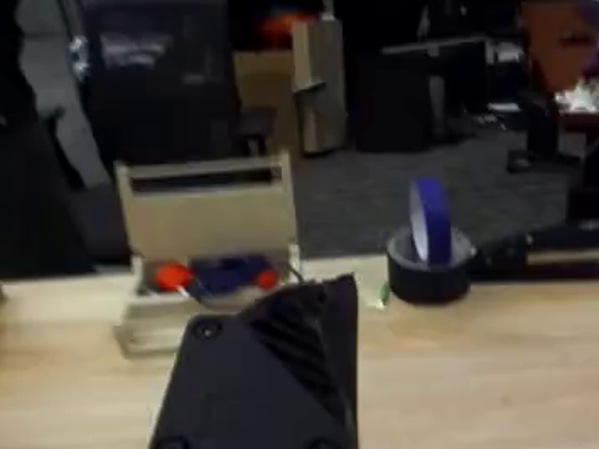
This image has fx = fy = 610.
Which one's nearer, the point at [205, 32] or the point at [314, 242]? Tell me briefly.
Going with the point at [205, 32].

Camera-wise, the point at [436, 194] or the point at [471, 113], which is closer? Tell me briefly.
The point at [436, 194], it seems.

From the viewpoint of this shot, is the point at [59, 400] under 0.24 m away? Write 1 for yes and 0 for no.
0

